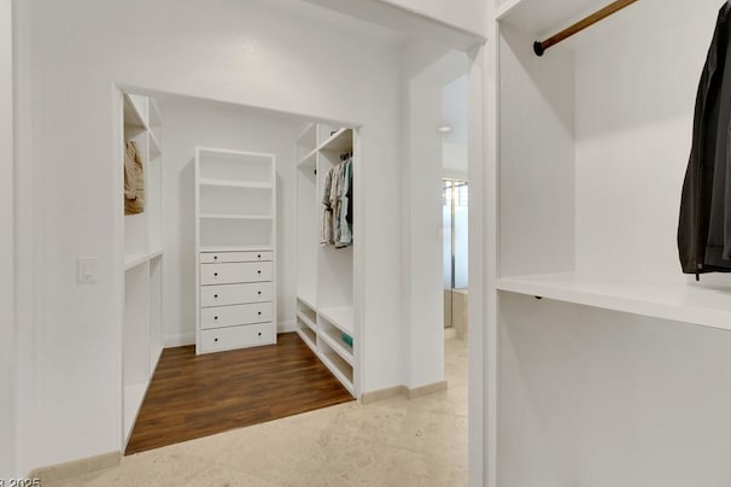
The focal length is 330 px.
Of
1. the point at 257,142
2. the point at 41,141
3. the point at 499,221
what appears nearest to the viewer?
the point at 499,221

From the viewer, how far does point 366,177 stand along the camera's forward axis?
2275mm

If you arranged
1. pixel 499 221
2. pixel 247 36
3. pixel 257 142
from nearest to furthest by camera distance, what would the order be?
pixel 499 221, pixel 247 36, pixel 257 142

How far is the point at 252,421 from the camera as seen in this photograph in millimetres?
2030

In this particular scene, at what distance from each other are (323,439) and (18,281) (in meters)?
1.64

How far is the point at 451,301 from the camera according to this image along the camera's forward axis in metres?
4.05

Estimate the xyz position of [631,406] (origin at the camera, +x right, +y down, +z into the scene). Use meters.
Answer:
(0.87, 0.53, 1.09)

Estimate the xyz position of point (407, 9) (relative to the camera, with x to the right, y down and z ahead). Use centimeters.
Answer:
(11, -65, 90)

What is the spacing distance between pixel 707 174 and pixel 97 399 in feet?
7.98

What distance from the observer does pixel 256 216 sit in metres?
3.44

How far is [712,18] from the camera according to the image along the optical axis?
2.93 feet

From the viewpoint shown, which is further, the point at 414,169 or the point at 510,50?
the point at 414,169

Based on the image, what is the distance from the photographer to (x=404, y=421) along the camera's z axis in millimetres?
2050

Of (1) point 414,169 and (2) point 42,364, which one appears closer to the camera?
(2) point 42,364

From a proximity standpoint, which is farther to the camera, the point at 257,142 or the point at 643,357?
the point at 257,142

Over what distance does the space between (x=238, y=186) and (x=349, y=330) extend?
1987 millimetres

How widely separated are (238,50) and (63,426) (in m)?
2.15

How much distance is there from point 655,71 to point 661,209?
42cm

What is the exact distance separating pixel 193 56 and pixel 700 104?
6.93 feet

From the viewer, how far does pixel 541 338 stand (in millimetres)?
1095

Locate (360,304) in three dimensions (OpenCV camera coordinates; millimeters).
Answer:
(-41, 421, 2270)

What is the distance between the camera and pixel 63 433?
5.03 feet

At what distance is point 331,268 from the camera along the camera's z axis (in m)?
3.21
